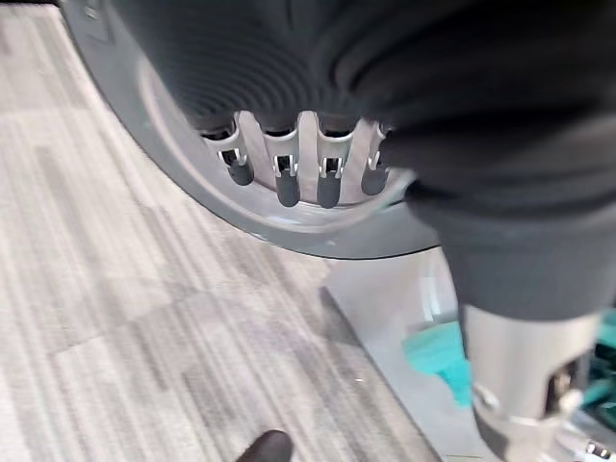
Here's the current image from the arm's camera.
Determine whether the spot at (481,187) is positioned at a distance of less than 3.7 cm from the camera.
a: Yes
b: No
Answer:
b
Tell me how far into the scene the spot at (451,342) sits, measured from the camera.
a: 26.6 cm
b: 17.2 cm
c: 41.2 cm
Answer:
c
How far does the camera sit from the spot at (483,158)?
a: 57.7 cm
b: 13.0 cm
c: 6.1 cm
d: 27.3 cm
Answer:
c
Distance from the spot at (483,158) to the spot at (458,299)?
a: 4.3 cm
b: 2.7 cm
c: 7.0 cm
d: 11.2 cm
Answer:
a
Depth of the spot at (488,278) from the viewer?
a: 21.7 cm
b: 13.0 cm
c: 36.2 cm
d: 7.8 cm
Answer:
d
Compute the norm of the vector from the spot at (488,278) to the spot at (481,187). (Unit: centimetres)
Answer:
2.6 cm
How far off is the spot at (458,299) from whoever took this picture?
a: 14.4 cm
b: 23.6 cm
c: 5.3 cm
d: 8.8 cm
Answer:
d
